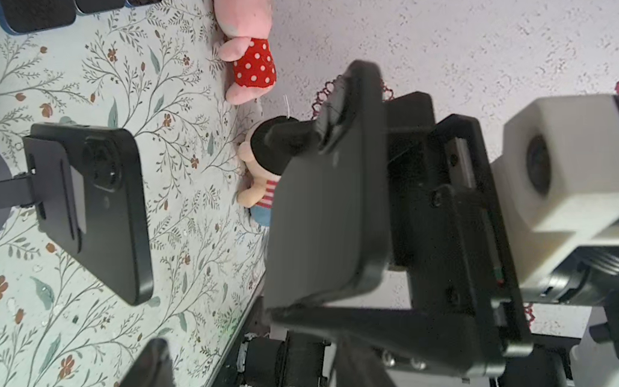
The z-distance from the camera to pixel [135, 226] is 15.9 cm.
Pixel [171, 108] lies at roughly 46.9 cm from the camera.
In the depth comparison of pixel [253, 298] and pixel [176, 130], the closer one is pixel [176, 130].
Of the two, pixel [550, 113] and pixel [239, 269], the farther is pixel [239, 269].
The real-world distance between pixel [253, 298] and pixel [239, 269] is approximately 7.5 cm.
From pixel [176, 130] to pixel [171, 108] it is 2.7 cm.
Measured point to point, pixel [43, 287] and pixel [135, 226] are 21.6 cm apart.
Looking through the camera, pixel [43, 287] is about 31.1 cm away.
